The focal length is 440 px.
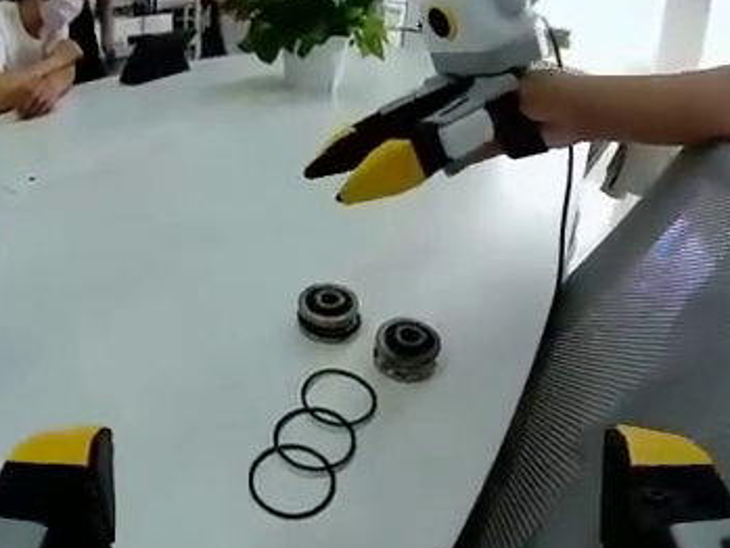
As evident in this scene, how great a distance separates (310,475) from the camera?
20.8 centimetres

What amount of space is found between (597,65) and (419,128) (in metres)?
5.615

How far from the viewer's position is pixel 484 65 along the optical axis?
253 mm

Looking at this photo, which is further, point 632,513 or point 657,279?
point 657,279

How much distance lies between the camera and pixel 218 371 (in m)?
0.259

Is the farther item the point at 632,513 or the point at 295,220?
the point at 295,220

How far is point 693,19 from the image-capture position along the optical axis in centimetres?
356.8

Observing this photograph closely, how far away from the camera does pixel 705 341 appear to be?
0.176 metres

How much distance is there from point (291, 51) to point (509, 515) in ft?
2.974

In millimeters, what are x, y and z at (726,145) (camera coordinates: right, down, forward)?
(270, -88, 237)

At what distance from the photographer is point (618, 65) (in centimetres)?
431.8

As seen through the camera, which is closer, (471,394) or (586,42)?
(471,394)

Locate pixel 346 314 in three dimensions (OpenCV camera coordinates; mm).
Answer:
(-12, 27, 288)

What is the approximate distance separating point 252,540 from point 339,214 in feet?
1.064

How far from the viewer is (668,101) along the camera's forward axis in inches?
9.84

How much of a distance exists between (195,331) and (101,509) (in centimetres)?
22.0

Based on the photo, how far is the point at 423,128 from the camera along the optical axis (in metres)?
0.241

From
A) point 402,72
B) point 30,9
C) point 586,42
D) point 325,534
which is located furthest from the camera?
point 586,42

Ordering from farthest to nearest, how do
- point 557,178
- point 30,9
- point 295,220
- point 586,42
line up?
point 586,42
point 30,9
point 557,178
point 295,220

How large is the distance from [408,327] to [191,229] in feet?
0.753

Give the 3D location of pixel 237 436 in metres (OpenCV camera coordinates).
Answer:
(-0.069, 0.089, 0.222)

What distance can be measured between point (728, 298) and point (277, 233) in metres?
0.357

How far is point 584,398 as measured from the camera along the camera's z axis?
242 mm
